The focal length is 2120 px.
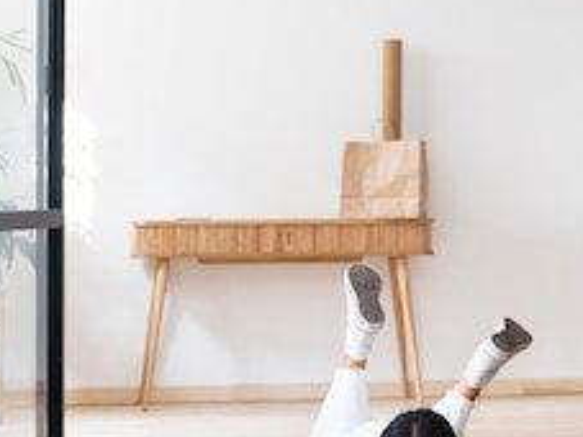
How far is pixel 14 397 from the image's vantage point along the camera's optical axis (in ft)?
16.6

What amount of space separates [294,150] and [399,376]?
0.98 meters

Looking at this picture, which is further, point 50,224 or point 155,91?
point 155,91

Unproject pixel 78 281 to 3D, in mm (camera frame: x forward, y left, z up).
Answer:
(8233, 811, -241)

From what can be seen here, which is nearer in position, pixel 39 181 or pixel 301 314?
pixel 39 181

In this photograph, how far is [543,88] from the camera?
843 cm

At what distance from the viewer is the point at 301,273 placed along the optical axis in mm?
8363

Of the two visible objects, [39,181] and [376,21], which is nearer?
[39,181]

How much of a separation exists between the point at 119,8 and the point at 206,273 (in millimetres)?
1075

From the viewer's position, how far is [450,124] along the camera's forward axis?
8.41m

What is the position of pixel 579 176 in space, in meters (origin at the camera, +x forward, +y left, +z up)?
(8.47, -1.15, 0.17)

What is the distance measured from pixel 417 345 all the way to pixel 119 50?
63.8 inches

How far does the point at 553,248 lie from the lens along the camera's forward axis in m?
8.45

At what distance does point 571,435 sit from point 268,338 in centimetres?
175

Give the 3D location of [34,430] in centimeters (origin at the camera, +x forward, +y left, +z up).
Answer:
(520, 62, -51)

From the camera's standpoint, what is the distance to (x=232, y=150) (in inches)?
328

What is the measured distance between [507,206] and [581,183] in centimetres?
32

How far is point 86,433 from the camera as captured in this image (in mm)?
7261

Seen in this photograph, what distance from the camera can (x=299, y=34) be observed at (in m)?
8.33

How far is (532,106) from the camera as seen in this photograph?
8430mm

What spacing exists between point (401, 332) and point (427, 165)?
67 centimetres
